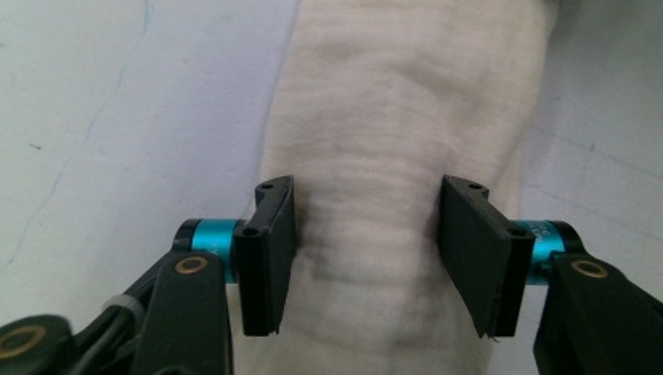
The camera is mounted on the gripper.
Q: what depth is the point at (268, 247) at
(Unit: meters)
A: 0.067 meters
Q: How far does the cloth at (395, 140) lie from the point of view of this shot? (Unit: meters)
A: 0.091 meters
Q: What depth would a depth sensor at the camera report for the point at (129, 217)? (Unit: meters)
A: 0.110 meters
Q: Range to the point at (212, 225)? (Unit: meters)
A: 0.075 meters
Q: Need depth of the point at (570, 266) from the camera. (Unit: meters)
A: 0.063 meters
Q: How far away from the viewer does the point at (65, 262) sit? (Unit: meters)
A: 0.107 meters
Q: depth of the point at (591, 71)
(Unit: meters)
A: 0.122 meters
